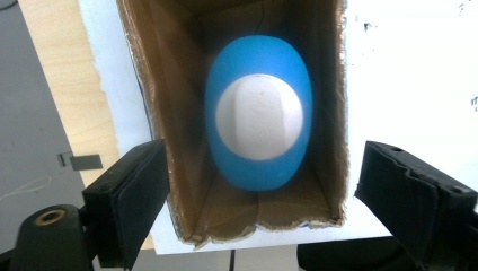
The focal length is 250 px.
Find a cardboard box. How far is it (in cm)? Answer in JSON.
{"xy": [178, 31], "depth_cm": 18.3}
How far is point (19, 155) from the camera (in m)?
1.109
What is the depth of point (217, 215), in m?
0.157
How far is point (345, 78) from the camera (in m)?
0.113
